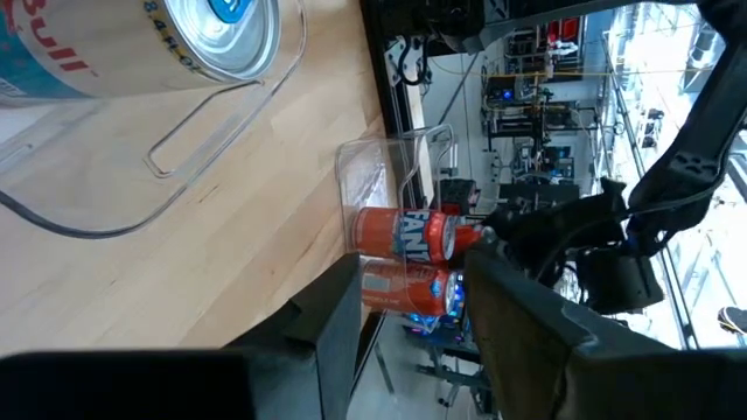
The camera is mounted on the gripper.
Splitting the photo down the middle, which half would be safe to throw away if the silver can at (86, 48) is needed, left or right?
Right

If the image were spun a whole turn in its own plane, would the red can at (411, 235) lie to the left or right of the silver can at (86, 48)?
Right

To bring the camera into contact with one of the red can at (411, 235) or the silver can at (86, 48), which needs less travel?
The silver can

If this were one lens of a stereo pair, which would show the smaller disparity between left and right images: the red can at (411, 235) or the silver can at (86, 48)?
The red can

